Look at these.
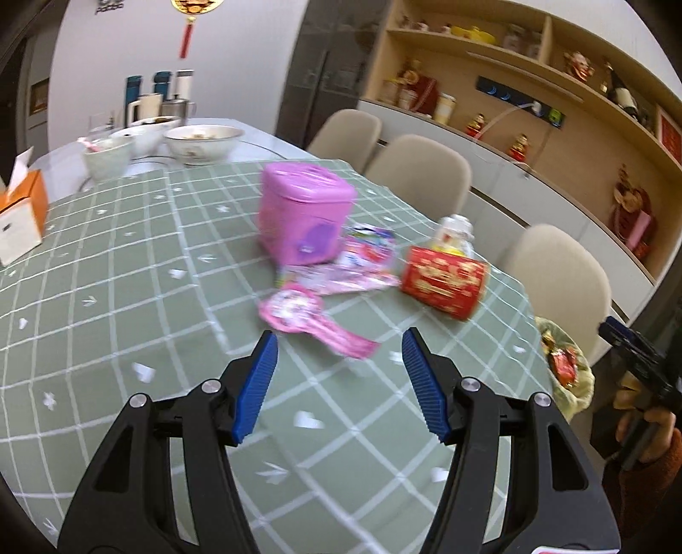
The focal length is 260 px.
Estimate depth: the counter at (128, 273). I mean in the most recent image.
Around 7.8in.

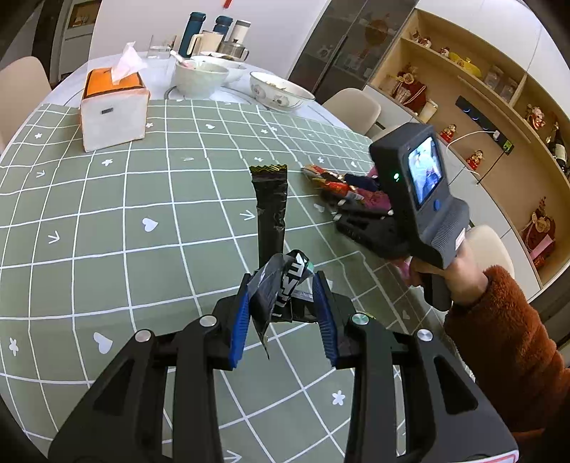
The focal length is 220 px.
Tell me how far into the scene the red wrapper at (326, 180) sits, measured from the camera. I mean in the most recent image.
Around 11.6in.

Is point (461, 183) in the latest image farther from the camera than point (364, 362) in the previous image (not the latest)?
Yes.

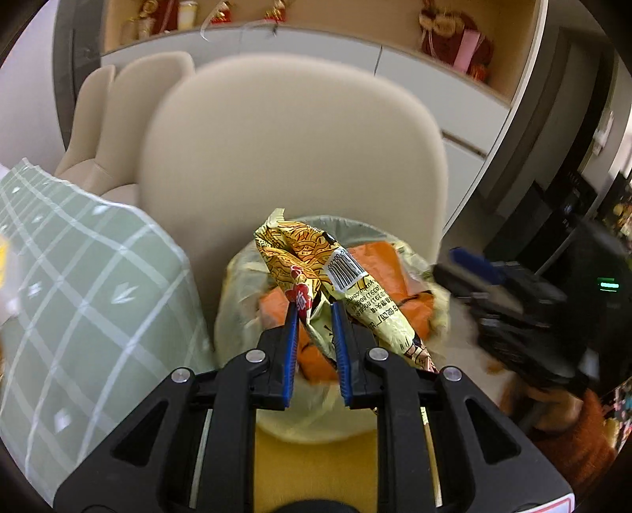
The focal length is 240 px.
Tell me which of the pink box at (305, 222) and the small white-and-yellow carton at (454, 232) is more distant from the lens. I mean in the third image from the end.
The small white-and-yellow carton.

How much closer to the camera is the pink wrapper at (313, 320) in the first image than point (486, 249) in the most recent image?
50.0in.

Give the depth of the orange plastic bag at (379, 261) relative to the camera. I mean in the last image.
Around 8.9in.

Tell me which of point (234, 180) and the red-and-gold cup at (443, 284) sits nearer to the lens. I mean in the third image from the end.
The red-and-gold cup at (443, 284).

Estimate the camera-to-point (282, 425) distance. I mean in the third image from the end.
Around 5.8in.

